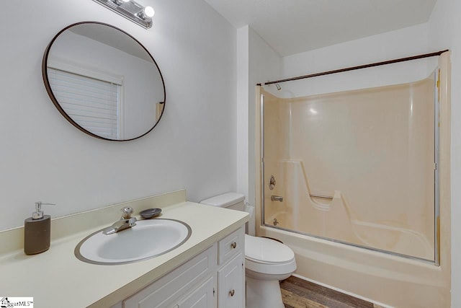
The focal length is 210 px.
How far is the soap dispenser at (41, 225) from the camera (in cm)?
78.2
